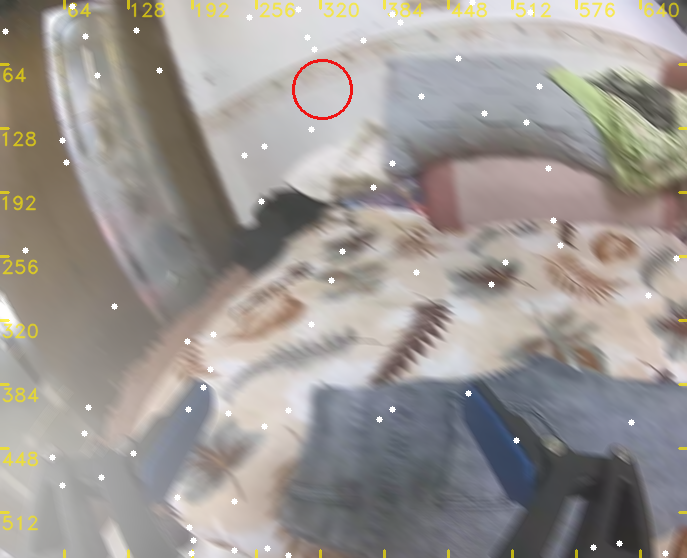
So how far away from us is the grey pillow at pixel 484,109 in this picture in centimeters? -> approx. 55.3 cm
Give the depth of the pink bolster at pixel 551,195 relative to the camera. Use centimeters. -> approx. 56.0 cm
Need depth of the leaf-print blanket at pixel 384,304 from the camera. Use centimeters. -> approx. 48.5 cm
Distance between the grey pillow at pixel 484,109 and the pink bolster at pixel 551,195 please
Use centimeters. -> approx. 26.0 cm
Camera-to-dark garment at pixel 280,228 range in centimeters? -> approx. 79.3 cm
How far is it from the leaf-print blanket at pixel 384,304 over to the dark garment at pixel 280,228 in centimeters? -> approx. 43.2 cm
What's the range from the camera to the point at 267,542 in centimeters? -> approx. 20.4 cm
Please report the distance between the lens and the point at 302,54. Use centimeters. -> approx. 84.0 cm
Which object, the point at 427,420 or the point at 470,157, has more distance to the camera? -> the point at 470,157
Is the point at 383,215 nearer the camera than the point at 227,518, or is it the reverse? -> the point at 227,518
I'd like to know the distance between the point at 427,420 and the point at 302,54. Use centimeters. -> approx. 115.6 cm
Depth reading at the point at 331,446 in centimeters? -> approx. 25.4 cm
